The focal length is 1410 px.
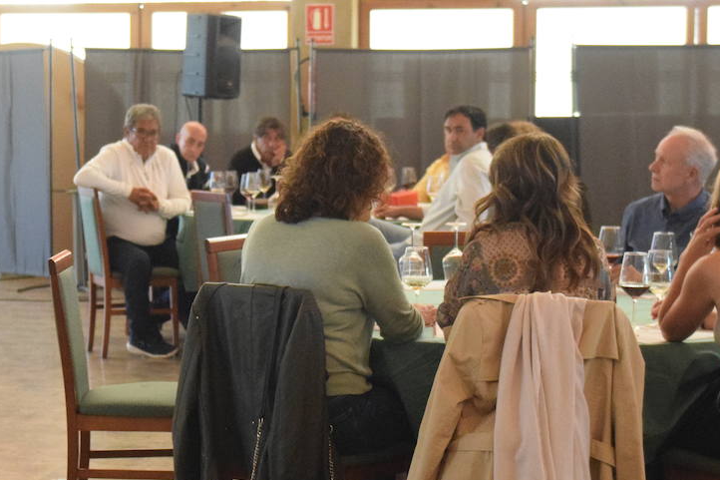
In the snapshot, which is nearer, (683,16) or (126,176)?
(126,176)

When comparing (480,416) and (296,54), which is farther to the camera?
(296,54)

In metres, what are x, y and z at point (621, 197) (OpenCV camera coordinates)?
(1.74, -0.28, 9.60)

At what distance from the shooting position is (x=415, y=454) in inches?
129

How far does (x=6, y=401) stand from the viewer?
627cm

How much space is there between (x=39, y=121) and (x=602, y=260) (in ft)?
23.9

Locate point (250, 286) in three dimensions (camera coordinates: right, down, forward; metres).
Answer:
(-0.27, 0.11, 3.43)

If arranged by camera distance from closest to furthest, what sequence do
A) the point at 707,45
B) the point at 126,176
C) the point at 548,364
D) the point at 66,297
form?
1. the point at 548,364
2. the point at 66,297
3. the point at 126,176
4. the point at 707,45

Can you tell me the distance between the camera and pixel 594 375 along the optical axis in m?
3.21

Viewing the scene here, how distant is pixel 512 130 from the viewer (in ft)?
19.8

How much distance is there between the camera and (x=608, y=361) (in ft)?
10.5

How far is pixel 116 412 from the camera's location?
13.3 ft

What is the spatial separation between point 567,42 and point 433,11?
1091 millimetres

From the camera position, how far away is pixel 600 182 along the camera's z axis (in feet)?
31.7

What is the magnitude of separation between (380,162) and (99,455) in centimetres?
135

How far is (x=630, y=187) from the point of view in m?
9.61

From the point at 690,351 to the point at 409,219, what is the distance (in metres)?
4.57

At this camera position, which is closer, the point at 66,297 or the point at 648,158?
the point at 66,297

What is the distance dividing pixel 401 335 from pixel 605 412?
1.95 ft

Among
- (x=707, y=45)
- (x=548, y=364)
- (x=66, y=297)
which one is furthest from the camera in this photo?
(x=707, y=45)

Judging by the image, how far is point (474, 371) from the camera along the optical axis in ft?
10.4

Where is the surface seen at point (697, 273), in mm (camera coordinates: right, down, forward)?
(824, 84, 3528)

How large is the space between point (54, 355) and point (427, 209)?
84.4 inches
